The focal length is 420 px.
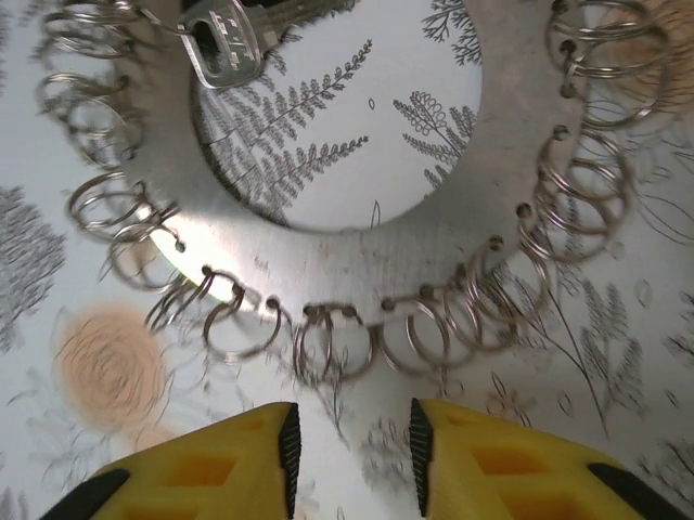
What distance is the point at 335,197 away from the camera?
0.126 meters

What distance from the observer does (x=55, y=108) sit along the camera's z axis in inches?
5.50

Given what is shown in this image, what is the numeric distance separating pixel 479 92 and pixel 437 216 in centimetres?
3.7

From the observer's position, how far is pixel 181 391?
135 millimetres

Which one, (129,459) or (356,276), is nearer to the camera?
(129,459)

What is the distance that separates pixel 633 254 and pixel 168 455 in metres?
0.121

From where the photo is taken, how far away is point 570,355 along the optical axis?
117mm

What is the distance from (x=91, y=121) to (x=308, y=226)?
81 millimetres

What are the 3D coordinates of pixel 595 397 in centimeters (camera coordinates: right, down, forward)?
(6.8, 3.8, 11.6)

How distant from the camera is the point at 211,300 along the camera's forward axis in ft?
0.434

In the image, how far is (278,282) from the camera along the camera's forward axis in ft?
0.422

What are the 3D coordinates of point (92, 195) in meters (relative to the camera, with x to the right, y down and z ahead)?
(-0.085, -0.021, 0.138)

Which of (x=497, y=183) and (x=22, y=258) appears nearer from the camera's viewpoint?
(x=497, y=183)

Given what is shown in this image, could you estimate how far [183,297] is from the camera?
0.134 meters

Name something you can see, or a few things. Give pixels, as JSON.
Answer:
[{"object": "keyring", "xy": [455, 232]}]

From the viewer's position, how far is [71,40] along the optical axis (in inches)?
5.45

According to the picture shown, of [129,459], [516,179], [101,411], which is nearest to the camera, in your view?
[129,459]

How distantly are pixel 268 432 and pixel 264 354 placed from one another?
0.056 meters
